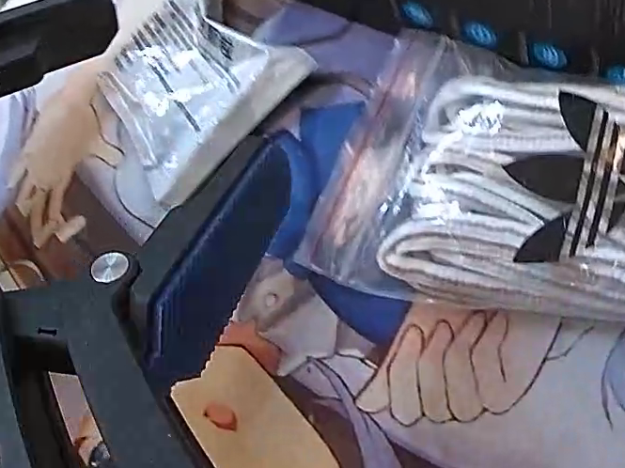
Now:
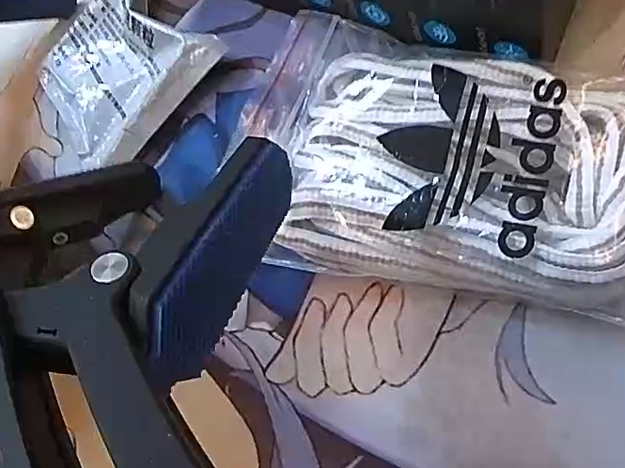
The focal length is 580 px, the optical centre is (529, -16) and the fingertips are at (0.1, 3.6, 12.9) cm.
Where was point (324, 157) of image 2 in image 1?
[444, 185]
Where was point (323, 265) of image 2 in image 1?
[437, 296]
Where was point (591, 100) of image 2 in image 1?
out of view
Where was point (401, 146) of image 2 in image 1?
[529, 175]
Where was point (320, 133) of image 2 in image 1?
[437, 161]
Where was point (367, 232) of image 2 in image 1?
[493, 263]
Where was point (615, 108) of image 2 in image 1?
out of view
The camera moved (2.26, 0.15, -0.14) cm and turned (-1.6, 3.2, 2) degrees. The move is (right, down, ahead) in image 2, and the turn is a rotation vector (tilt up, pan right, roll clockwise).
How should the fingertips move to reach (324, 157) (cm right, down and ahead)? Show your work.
In image 1: (444, 185)
Lens distortion: too large to triangulate
Depth ≈ 14.0 cm
Right of the camera ≈ -5.4 cm
Down from the camera ≈ 4.5 cm
From the fingertips = (right, down, depth) − fingertips = (-5.4, 4.5, 14.0) − (0.1, 3.6, 12.9) = (-5.5, 0.9, 1.1) cm
Between the fingers? no
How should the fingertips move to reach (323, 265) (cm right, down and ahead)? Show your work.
In image 1: (437, 296)
Lens distortion: too large to triangulate
Depth ≈ 13.3 cm
Right of the camera ≈ -5.5 cm
Down from the camera ≈ 7.4 cm
From the fingertips = (right, down, depth) − fingertips = (-5.5, 7.4, 13.3) − (0.1, 3.6, 12.9) = (-5.6, 3.8, 0.4) cm
Between the fingers? no
